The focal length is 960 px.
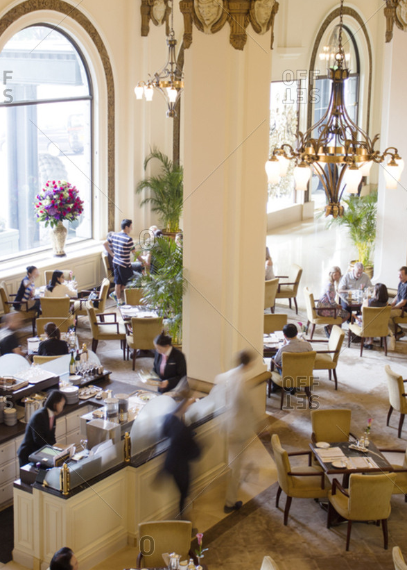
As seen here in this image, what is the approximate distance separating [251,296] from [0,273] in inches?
261

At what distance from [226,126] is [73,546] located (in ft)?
13.9

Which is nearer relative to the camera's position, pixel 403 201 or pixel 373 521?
pixel 373 521

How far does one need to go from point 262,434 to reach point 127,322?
11.5ft

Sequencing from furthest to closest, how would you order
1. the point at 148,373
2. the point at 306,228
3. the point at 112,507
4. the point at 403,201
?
the point at 306,228 → the point at 403,201 → the point at 148,373 → the point at 112,507

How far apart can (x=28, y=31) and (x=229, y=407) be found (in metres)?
9.04

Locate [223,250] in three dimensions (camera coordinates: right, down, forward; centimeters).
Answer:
(20, -35, 986)

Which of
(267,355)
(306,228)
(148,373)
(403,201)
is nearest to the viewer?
(148,373)

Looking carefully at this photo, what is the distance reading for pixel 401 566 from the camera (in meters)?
7.19

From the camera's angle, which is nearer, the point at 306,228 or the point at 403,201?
the point at 403,201

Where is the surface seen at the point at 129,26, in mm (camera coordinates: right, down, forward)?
(-1383, -4807, 18039)

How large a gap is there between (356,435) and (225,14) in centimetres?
495

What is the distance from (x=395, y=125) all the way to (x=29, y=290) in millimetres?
6180

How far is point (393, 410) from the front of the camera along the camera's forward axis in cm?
1203

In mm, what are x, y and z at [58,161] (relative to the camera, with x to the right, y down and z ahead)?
(-2631, -2238, 17500)

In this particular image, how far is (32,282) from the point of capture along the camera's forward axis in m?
14.4

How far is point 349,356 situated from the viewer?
14.6 m

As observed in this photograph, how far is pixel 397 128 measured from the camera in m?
15.1

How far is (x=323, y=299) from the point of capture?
14.8 meters

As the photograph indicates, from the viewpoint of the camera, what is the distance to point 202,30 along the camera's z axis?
9.52m

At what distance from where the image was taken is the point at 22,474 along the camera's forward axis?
28.1ft

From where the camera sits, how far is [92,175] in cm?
1807

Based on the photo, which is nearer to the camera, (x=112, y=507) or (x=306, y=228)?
(x=112, y=507)
